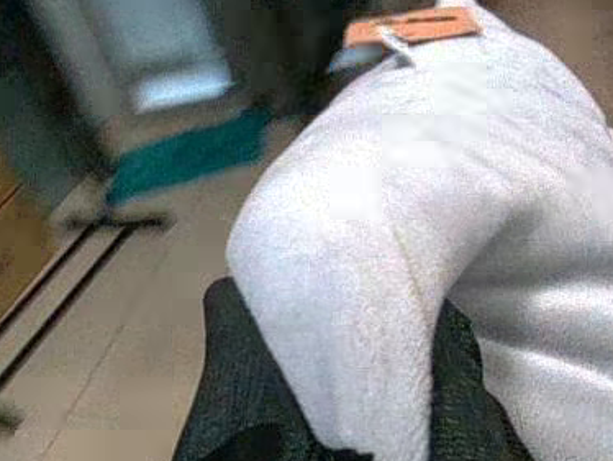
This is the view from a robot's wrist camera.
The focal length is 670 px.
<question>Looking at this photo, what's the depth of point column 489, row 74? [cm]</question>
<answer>Point column 489, row 74 sits about 15.1 centimetres away.</answer>
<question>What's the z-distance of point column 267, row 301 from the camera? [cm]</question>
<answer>About 6.4 centimetres from the camera.</answer>
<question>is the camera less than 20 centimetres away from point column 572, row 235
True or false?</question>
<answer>true</answer>
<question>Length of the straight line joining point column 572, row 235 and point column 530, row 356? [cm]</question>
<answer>About 1.9 centimetres.</answer>
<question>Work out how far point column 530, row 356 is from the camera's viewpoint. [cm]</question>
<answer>That's 9.9 centimetres.</answer>
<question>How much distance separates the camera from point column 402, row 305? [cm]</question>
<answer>It's 6.2 centimetres away.</answer>
